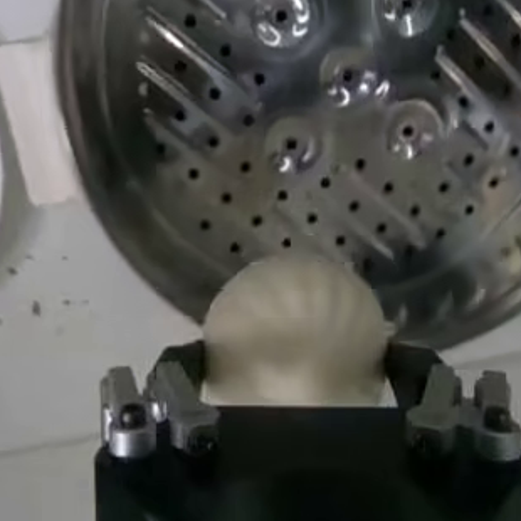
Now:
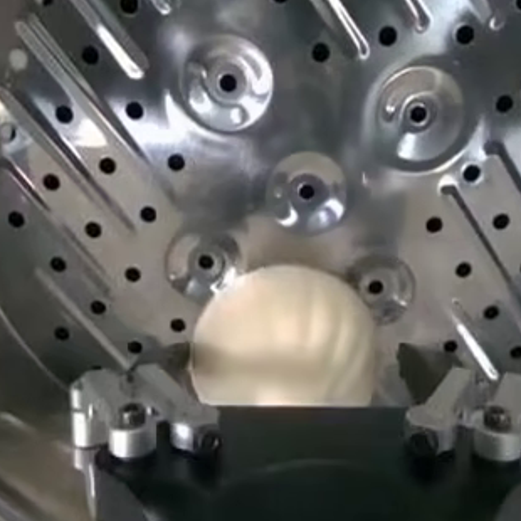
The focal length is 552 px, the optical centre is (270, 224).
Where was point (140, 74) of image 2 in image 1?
[225, 24]
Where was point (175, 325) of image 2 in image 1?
[281, 195]
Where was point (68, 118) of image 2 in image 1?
[183, 68]
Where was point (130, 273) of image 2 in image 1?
[243, 166]
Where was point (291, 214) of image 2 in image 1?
[343, 93]
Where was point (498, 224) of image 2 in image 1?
[478, 66]
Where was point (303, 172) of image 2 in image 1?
[342, 63]
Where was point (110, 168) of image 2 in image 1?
[216, 95]
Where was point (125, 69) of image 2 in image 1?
[215, 23]
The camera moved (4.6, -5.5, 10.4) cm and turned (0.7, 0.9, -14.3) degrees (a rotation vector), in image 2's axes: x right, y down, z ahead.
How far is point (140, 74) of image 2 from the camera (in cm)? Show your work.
In image 1: (225, 24)
Lens distortion: small
Corrected for the turn = (225, 24) rotated by (-0.7, -0.9, 14.3) degrees = (266, 25)
Shift in x = 266 - 140 = 126 px
Pixels from centre = 266 - 270 = -4 px
Depth = (focal length * move right - pixels from centre * move ahead) / shift = (552 * 4.6 - (-4) * 10.4) / 126 = (2539.2 - (-41.6)) / 126 = 2580.8 / 126 = 20.5 cm
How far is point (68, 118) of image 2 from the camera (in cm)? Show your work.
In image 1: (183, 68)
Lens distortion: small
Corrected for the turn = (183, 68) rotated by (-0.7, -0.9, 14.3) degrees = (215, 57)
Shift in x = 215 - 68 = 147 px
Pixels from centre = 215 - 270 = -55 px
Depth = (focal length * move right - pixels from centre * move ahead) / shift = (552 * 4.6 - (-55) * 10.4) / 147 = (2539.2 - (-572)) / 147 = 3111.2 / 147 = 21.2 cm
